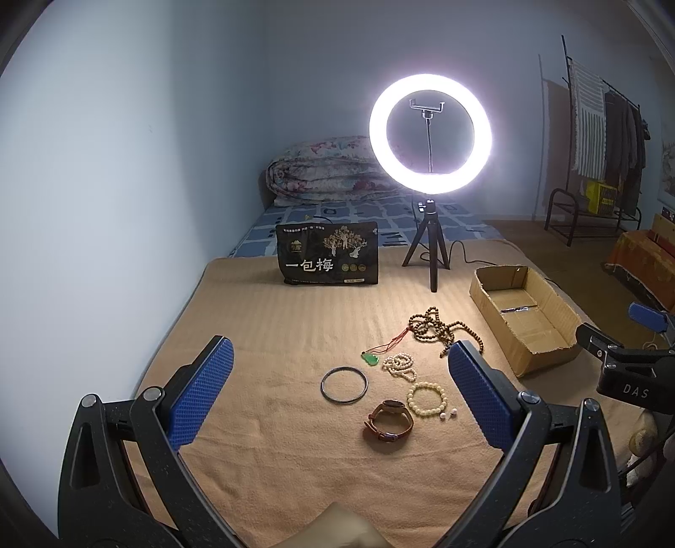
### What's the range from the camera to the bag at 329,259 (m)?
0.598m

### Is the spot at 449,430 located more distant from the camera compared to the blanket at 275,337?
no

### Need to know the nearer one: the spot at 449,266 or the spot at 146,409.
the spot at 146,409

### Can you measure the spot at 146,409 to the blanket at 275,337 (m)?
0.424m

